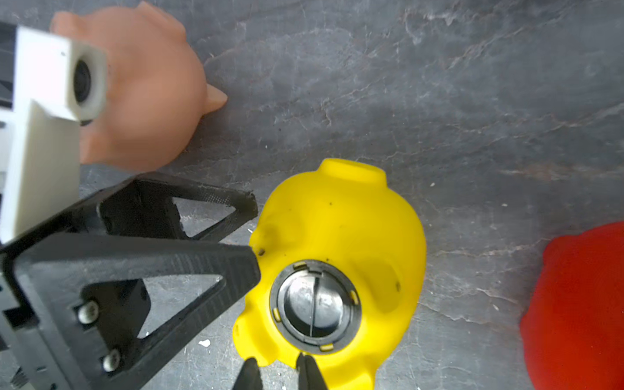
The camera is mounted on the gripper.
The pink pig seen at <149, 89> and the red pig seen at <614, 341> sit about 26.8 cm from each other.
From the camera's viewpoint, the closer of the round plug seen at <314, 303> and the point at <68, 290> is the point at <68, 290>.
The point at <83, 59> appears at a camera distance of 12.4 cm.
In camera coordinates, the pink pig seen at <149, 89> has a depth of 18.8 cm.
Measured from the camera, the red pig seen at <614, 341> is 13.2 cm away.
